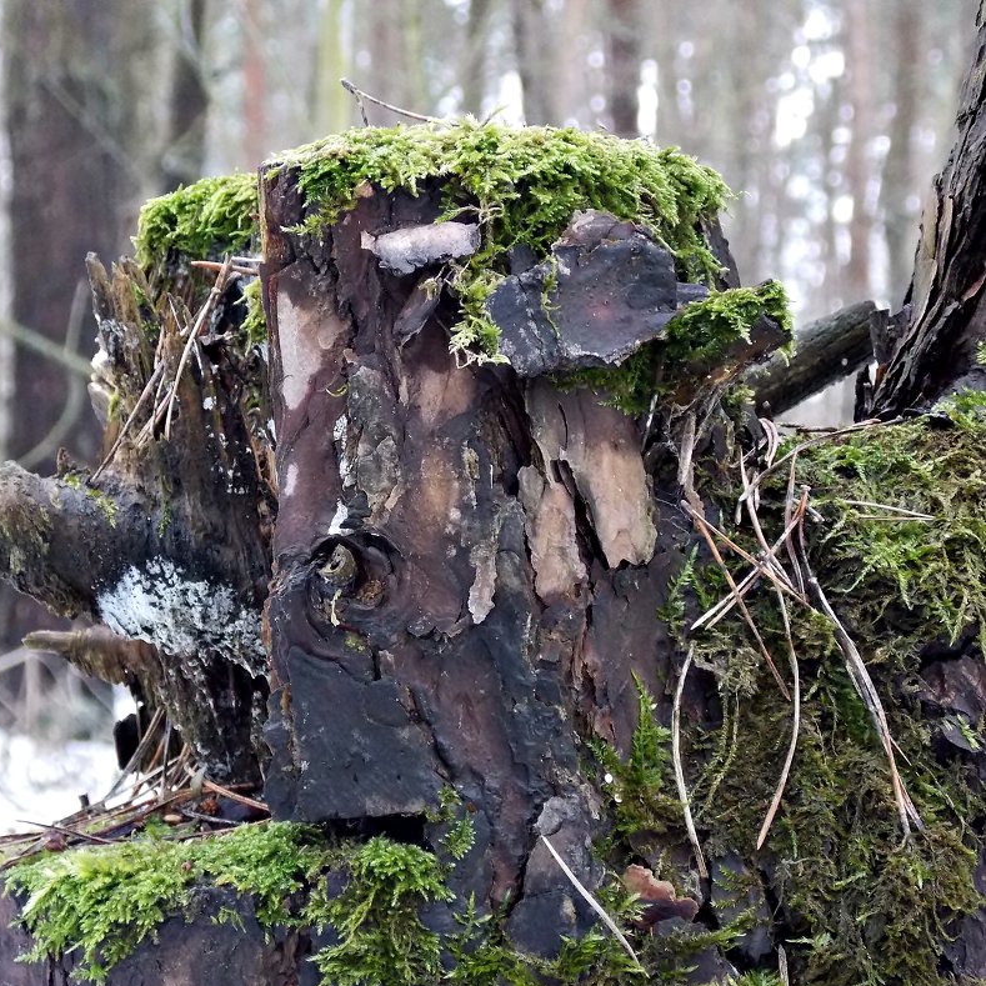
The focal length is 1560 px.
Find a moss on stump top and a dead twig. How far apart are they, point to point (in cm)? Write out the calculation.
Moss on stump top: pixel (471, 193), depth ≈ 61.9 cm
Dead twig: pixel (864, 691), depth ≈ 62.1 cm
Gap in the image plane ≈ 25.2 cm
Depth gap = 62.1 - 61.9 = 0.2 cm
Distance = sqrt(gap in the image plane^2 + depth gap^2) = sqrt(25.2^2 + 0.2^2) = 25.2 cm
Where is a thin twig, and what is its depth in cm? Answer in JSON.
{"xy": [794, 727], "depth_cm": 62.5}
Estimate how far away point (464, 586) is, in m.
0.611
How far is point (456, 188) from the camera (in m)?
0.620
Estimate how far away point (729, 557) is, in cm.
65.1
